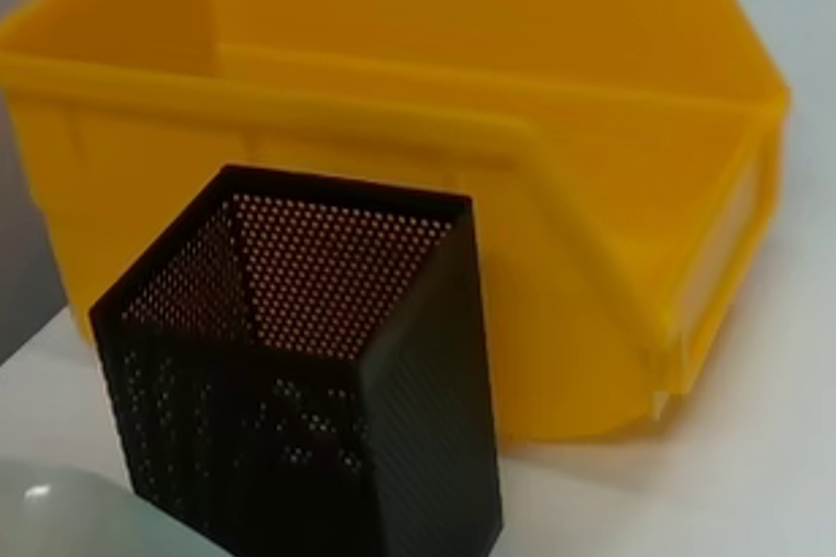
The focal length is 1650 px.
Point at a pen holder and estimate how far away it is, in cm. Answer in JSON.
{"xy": [318, 468], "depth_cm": 37.6}
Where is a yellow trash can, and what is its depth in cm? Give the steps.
Location: (560, 66)
Edge pixels: (17, 132), (774, 192)
Size in the image = sqrt((774 - 17)**2 + (192 - 132)**2) = 759 px
True size ~ 23.7 cm
Distance from the camera = focal length * true size / size in the image = 1650 * 23.7 / 759 = 51.5 cm
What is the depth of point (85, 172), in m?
0.50
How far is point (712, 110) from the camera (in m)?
0.53
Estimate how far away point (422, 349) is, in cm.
38.5
